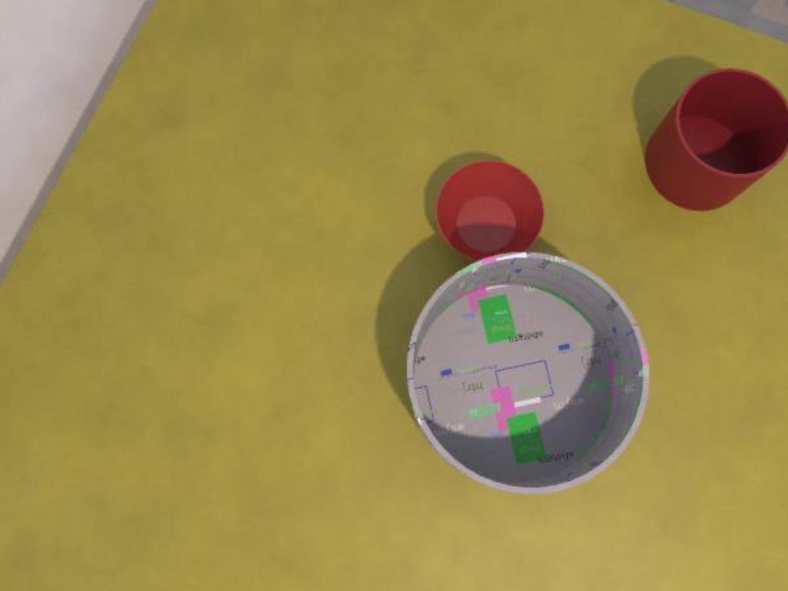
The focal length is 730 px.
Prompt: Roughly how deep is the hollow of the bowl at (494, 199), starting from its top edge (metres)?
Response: 0.034

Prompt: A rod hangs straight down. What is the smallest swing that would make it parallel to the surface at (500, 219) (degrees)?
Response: 90

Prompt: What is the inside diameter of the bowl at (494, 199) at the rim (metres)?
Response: 0.088

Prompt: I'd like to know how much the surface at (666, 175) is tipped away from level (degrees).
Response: 90

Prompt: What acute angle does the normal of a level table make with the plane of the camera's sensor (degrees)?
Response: 78

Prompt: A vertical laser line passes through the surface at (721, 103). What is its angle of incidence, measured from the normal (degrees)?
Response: 90

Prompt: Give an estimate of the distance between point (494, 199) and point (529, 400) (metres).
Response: 0.179

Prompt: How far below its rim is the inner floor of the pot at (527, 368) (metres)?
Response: 0.090

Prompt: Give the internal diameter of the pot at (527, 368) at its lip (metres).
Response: 0.165

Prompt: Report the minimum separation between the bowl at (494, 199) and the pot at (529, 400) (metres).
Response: 0.007

